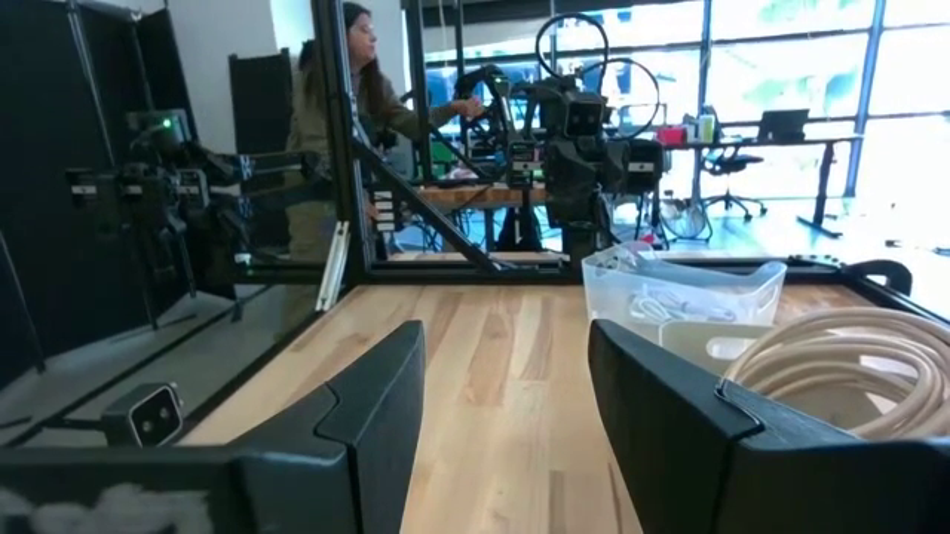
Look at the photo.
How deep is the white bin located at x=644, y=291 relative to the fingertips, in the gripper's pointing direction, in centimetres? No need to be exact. 38 centimetres
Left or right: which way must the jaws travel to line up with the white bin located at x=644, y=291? Right
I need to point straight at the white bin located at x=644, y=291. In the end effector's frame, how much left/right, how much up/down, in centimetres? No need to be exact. 17 centimetres to the right and 15 centimetres down
